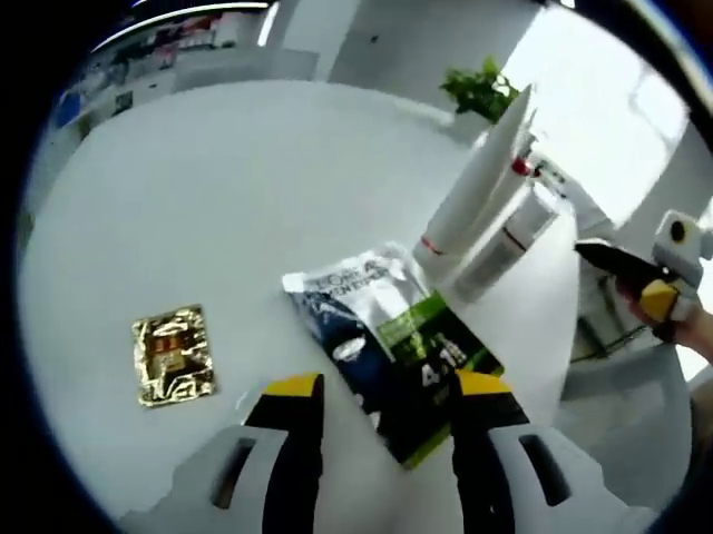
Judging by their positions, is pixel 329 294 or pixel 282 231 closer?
pixel 329 294

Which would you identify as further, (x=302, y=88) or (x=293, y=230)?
(x=302, y=88)

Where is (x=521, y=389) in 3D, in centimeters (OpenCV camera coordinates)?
(13.7, 11.2, 17.7)

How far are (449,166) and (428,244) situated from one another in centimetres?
35.6

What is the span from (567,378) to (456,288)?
19.9 centimetres

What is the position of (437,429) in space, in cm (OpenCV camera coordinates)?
(3.9, 10.7, 13.3)

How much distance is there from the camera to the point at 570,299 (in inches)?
12.74

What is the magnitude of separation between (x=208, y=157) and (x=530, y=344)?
0.462m

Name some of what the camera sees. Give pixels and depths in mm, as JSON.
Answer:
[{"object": "sachet", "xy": [392, 352], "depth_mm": 158}, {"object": "white table", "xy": [201, 190], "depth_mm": 189}]

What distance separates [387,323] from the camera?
0.171 m

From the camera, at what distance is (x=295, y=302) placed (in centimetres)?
15.9

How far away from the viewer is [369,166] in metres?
0.326

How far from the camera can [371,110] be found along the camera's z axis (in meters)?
0.579

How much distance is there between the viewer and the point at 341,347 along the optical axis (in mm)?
148

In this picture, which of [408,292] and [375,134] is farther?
[375,134]

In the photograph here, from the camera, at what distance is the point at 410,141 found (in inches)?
18.85

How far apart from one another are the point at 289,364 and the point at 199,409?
0.227 feet

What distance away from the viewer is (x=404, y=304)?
187 millimetres
